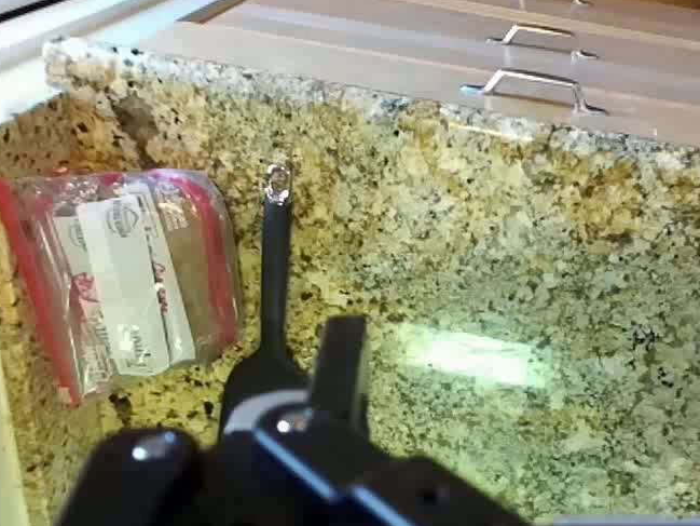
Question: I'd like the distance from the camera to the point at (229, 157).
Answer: 65.4 cm

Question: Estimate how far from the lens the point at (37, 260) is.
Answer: 63.2 cm

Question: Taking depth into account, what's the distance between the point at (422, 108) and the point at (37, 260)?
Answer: 31.5 cm

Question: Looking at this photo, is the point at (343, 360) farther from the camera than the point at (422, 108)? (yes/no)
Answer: no

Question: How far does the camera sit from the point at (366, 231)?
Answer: 65.4 cm

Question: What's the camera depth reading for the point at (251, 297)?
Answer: 70.7 cm

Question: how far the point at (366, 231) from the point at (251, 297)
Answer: 12.5 cm

